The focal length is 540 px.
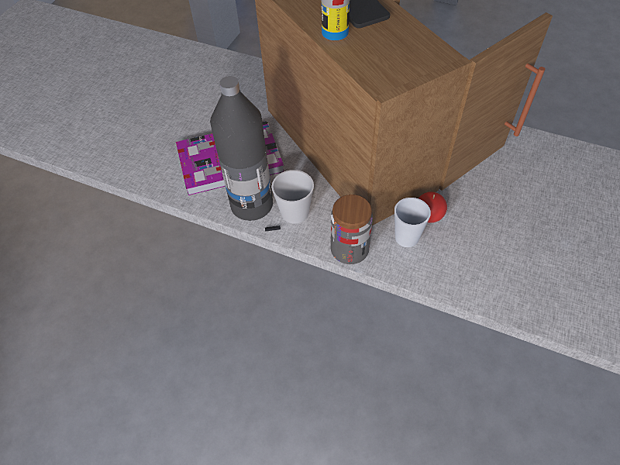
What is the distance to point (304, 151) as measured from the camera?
1.177 metres

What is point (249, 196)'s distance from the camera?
1.022 m

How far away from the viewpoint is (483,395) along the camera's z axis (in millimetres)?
1556

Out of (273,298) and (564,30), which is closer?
(273,298)

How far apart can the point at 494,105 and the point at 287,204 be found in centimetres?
43.1

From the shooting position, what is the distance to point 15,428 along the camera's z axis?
60.58 inches

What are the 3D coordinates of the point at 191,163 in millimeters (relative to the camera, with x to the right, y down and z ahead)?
(-254, -148, 1151)

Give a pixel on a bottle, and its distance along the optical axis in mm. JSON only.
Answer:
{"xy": [242, 152], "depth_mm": 925}

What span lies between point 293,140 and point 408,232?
14.78 inches

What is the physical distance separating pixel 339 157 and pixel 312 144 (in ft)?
0.361

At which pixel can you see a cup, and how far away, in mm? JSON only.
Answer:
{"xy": [293, 191], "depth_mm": 1084}

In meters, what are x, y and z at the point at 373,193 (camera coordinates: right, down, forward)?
(0.115, -0.071, 0.982)

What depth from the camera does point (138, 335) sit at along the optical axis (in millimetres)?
1695

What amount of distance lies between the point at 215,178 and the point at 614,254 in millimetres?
795

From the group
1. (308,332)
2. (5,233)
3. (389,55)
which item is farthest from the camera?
(5,233)

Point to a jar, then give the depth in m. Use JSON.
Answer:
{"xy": [351, 229], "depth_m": 0.924}

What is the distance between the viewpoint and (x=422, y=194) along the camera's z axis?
108.9cm

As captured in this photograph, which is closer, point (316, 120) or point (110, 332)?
point (316, 120)

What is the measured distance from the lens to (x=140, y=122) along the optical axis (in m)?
1.260

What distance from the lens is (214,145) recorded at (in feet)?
3.871
